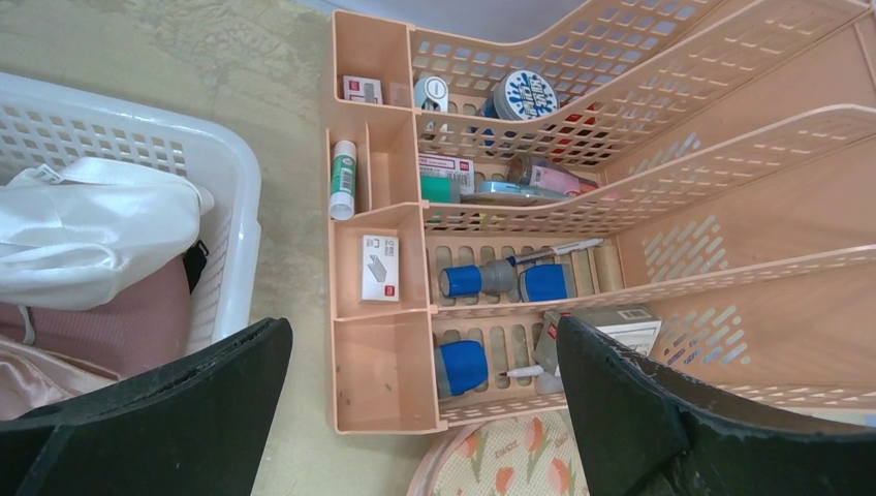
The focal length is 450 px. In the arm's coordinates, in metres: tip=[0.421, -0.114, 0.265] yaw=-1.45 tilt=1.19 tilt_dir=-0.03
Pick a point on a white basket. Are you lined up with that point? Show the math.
White basket: pixel (65, 124)
Going straight down, the gripper lands at: (323, 368)
Error right in the picture ~ -0.175 m
Error up in the picture ~ 0.130 m
Picture right, in the arm's axes = (cos(yaw), sin(yaw)) = (cos(-1.45), sin(-1.45)) = (0.121, -0.993)
Picture up, in the arm's axes = (-sin(yaw), cos(yaw)) = (0.993, 0.121)
Move = error right * picture right + error up * picture up = -0.175 * (0.121, -0.993) + 0.130 * (0.993, 0.121) = (0.108, 0.190) m
Target = tip + move = (0.421, -0.114) + (0.108, 0.190) = (0.529, 0.076) m
Length of the move = sqrt(0.108**2 + 0.190**2) = 0.219 m
Lined up (within 0.02 m)? 0.219 >= 0.02, so no
